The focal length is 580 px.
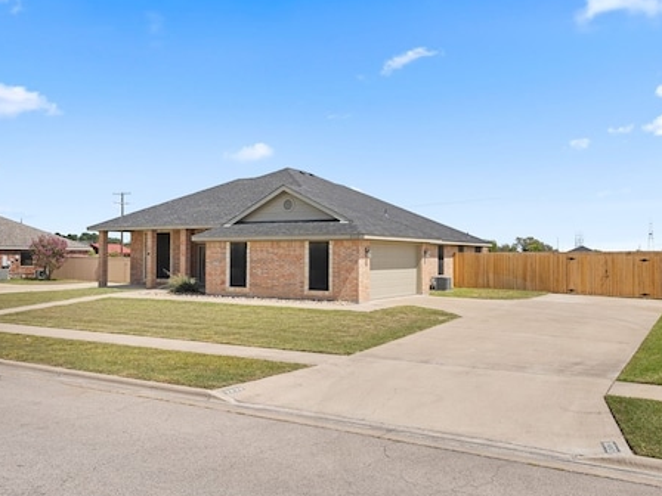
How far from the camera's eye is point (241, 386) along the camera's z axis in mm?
9388

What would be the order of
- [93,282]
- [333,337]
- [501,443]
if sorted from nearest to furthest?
[501,443], [333,337], [93,282]

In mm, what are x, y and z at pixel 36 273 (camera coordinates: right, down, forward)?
(-21990, 1942, 42430)

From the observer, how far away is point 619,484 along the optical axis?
5.74 meters

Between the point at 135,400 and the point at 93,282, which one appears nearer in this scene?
the point at 135,400

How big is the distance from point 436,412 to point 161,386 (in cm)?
436

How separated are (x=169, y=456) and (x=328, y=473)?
172 centimetres

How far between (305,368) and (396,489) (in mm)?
5627

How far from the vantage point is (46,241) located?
130 feet

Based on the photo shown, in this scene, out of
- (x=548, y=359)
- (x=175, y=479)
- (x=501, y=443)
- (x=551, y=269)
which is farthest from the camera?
(x=551, y=269)

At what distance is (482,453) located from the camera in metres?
6.57

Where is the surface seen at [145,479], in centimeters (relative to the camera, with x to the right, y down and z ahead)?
(-175, 219, 545)

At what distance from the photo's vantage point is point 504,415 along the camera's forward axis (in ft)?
26.3

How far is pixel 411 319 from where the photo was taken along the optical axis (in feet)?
59.8

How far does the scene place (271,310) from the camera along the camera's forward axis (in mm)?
20252

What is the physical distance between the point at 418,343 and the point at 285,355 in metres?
3.43

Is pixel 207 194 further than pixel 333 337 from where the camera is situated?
Yes

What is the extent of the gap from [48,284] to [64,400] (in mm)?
31567

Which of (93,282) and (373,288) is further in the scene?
(93,282)

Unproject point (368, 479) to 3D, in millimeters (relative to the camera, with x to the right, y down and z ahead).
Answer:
(358, 2231, 5679)

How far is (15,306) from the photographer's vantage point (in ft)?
73.7

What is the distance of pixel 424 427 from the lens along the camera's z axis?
7468 mm

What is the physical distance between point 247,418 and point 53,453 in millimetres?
2503
